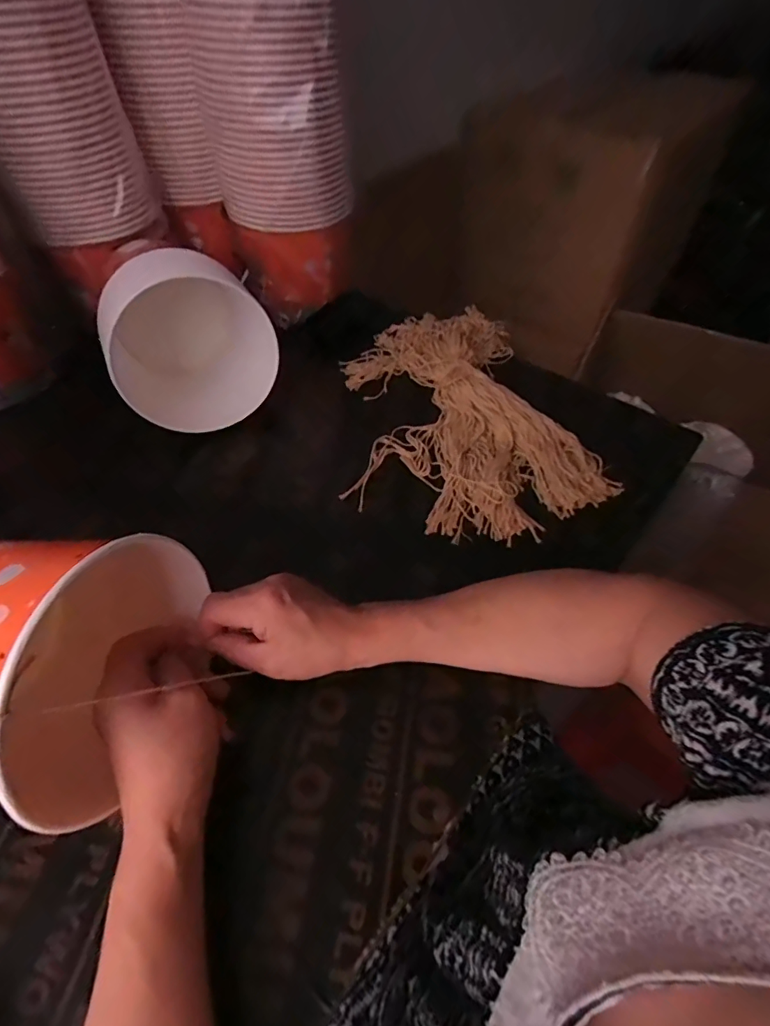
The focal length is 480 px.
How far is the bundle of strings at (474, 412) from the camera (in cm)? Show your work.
Endpoints: (340, 494), (621, 493)
Actual size ≈ 32.4 cm
Apparent size = √((621 − 340)² + (494 − 493)²) = 281 px
Distance = focal length × actual size / apparent size = 480 × 32.4 / 281 = 55.3 cm
